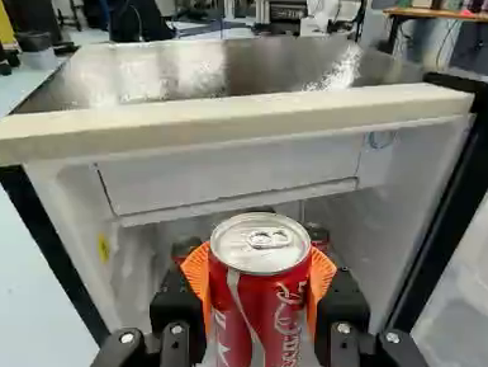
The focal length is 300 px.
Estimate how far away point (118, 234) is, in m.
0.395
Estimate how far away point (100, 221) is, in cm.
34.3
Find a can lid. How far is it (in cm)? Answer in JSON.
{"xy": [255, 241], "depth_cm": 16.0}
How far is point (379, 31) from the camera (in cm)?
303.9
